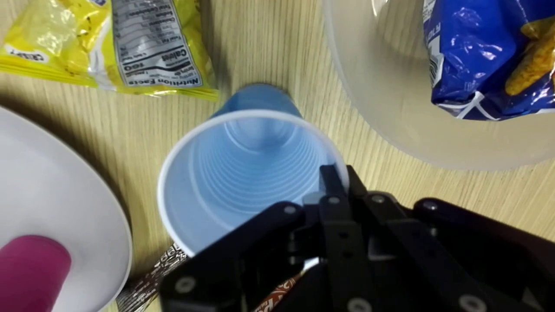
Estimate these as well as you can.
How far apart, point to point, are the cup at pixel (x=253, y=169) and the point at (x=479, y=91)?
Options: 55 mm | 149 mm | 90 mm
149 mm

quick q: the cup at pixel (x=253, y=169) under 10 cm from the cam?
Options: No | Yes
No

